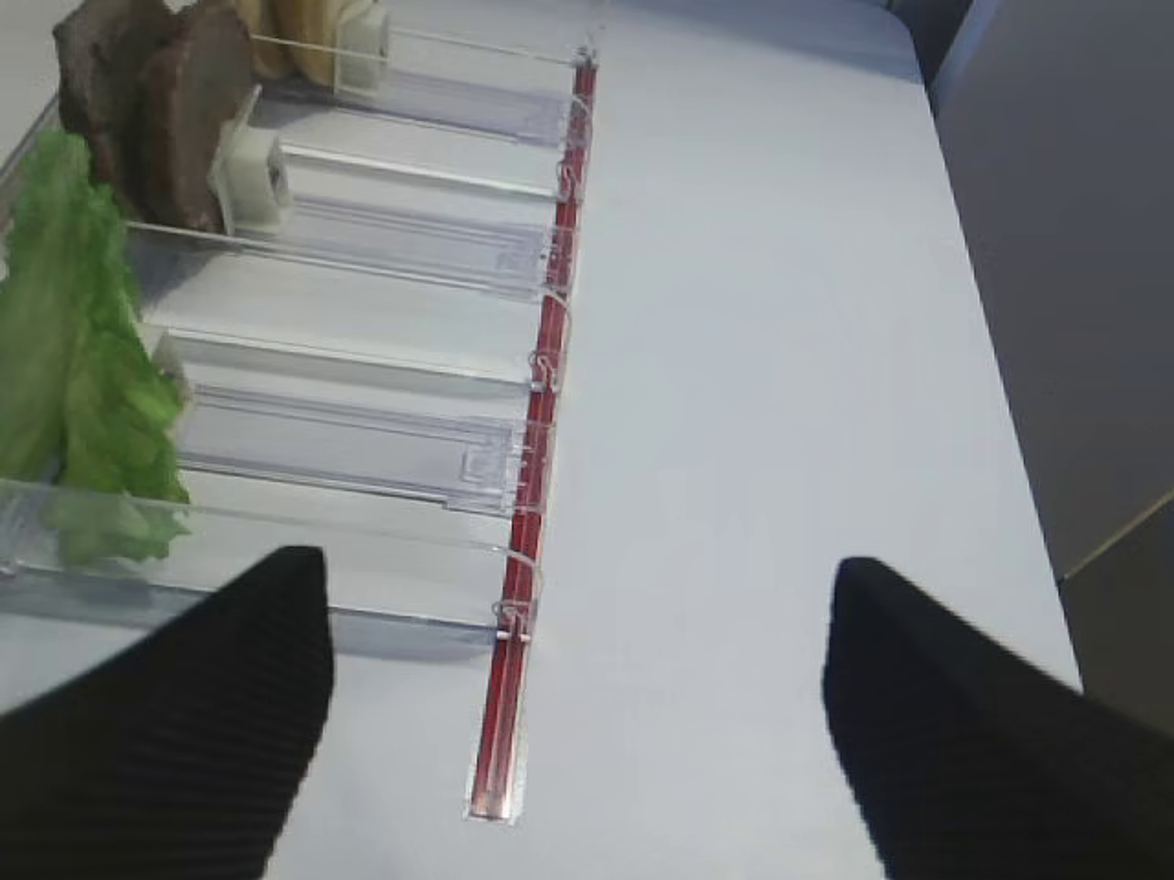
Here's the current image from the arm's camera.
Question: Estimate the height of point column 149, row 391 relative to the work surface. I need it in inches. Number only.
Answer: 3.1

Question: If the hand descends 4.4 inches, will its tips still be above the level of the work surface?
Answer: Yes

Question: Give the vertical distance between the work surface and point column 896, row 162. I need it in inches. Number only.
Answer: 0.0

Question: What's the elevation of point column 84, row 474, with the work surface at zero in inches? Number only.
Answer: 1.3

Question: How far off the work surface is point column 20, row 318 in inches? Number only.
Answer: 3.1

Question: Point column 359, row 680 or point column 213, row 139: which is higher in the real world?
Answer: point column 213, row 139

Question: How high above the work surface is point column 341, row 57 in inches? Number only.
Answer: 1.2

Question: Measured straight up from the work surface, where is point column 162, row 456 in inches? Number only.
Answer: 2.5

